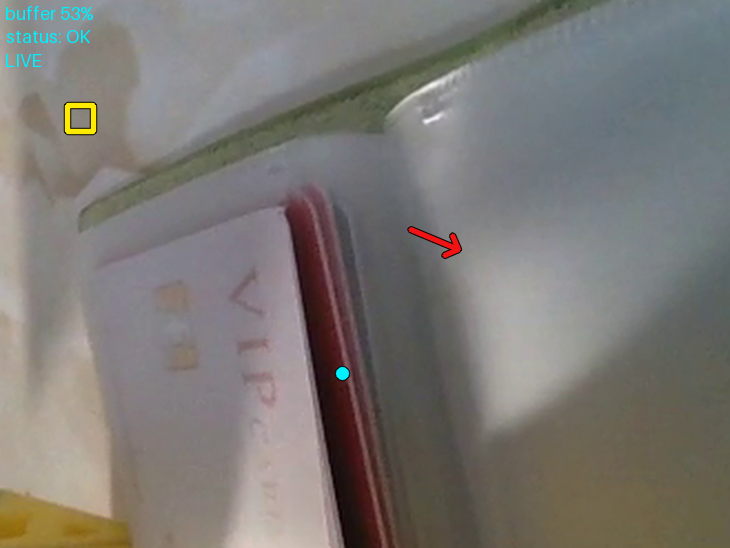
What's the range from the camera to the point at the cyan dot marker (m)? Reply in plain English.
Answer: Roughly 0.094 m.
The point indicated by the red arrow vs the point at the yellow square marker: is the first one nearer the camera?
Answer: Yes
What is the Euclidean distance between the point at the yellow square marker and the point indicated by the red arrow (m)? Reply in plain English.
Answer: approx 0.079 m
